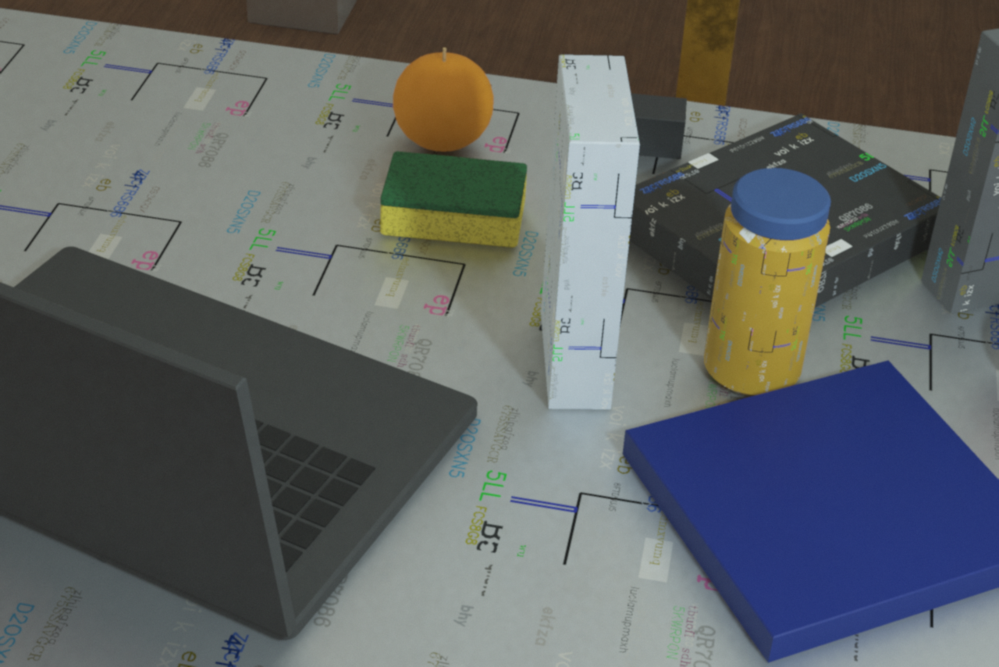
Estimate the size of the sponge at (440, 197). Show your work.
Actual span ~ 9.7 cm
Opposite edges: (381, 192), (523, 205)
Apparent span = sqrt((523 - 381)**2 + (205 - 192)**2) = 143 px
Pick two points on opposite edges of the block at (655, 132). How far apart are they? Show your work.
Actual span ~ 4.5 cm
Opposite edges: (653, 156), (659, 96)
Apparent span = sqrt((659 - 653)**2 + (156 - 96)**2) = 60 px
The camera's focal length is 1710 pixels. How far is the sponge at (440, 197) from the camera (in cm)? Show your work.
Depth = focal length * actual span / apparent span = 1710 * 9.7 / 143 = 116.0 cm
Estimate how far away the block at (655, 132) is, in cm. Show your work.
Depth = focal length * actual span / apparent span = 1710 * 4.5 / 60 = 128.2 cm
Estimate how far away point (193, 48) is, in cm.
135.7
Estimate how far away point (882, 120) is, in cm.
300.3
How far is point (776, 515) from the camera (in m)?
0.945
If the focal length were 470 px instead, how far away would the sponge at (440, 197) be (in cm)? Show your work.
Depth = focal length * actual span / apparent span = 470 * 9.7 / 143 = 31.9 cm
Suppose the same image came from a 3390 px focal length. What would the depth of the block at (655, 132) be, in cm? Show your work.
Depth = focal length * actual span / apparent span = 3390 * 4.5 / 60 = 254.2 cm
